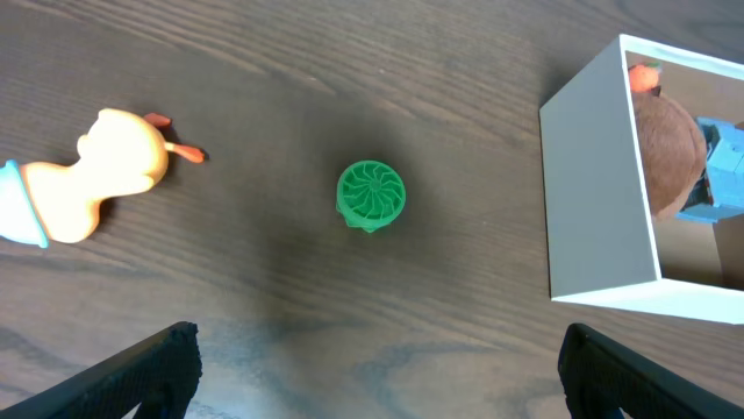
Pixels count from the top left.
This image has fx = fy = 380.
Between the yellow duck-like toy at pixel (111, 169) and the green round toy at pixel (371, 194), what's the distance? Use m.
Approx. 0.170 meters.
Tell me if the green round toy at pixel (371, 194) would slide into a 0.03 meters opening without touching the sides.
No.
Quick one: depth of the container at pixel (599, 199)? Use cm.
Approx. 27.0 centimeters.
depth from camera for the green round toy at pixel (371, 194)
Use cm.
Approx. 27.8 centimeters.
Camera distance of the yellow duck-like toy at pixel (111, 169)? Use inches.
Approx. 9.3 inches.
